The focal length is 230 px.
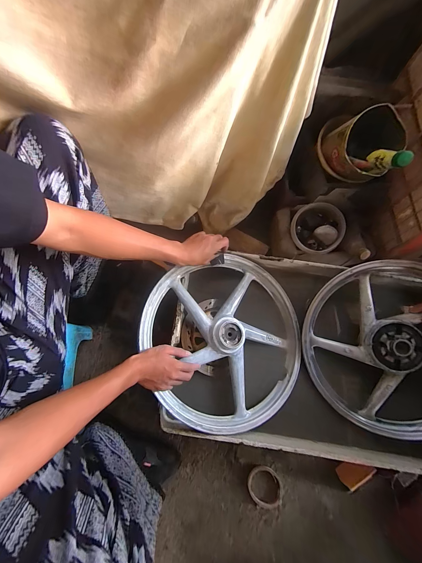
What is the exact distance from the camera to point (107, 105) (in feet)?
1.345

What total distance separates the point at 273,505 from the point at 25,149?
910mm

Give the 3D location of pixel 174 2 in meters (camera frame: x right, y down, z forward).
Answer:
(-0.053, -0.394, 0.335)

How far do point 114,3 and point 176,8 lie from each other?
0.296ft

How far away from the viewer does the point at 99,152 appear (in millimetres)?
492

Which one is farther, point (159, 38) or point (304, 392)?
point (304, 392)

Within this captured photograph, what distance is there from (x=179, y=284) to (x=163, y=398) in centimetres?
27.0

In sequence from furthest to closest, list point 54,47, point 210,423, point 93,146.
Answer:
1. point 210,423
2. point 93,146
3. point 54,47

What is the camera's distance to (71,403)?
33.8 centimetres

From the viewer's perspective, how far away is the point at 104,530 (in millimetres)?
302

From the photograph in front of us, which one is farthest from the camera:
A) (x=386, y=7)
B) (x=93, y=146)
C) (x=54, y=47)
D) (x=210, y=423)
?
(x=386, y=7)

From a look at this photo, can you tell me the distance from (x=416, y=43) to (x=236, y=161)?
566mm

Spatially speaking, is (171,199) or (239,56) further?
(171,199)

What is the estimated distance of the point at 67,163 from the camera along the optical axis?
0.421 m

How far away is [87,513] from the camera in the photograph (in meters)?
0.308

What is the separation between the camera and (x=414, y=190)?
2.110 ft

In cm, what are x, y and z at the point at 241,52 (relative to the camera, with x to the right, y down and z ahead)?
(4.7, -36.4, 37.9)

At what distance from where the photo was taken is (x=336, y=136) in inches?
24.11

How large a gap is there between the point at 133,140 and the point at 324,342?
0.676 metres

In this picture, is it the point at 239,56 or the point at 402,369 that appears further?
the point at 402,369

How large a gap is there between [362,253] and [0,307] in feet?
2.789

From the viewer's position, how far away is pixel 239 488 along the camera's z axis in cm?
58.9

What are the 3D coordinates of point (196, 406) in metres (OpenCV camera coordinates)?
(-0.039, 0.310, 0.575)
